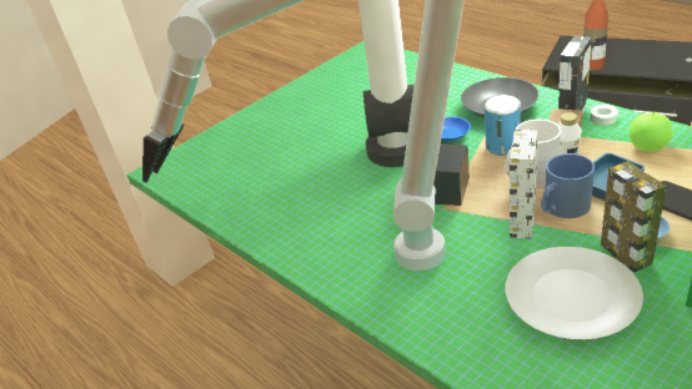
the surface at 611,196 depth from viewpoint (metres): 1.11
nearer of the mug at 568,191 and the box at 575,74: mug
the surface at 500,109 range from camera (metres): 1.40
the surface at 651,158 depth (from camera) (metres): 1.37
